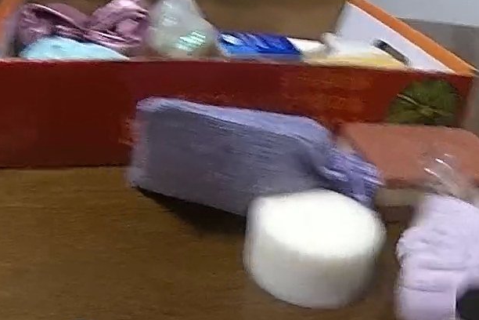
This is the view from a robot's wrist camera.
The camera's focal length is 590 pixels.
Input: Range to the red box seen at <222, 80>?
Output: 33.5 centimeters.
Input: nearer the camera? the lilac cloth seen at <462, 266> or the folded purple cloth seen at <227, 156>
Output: The lilac cloth.
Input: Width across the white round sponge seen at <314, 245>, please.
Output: 6.2 centimeters.
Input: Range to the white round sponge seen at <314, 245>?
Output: 25.3 centimeters.
